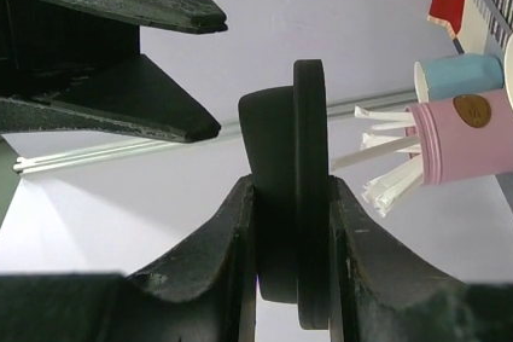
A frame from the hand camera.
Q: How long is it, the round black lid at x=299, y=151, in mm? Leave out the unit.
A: 61
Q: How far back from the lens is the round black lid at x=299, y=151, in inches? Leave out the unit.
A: 4.9
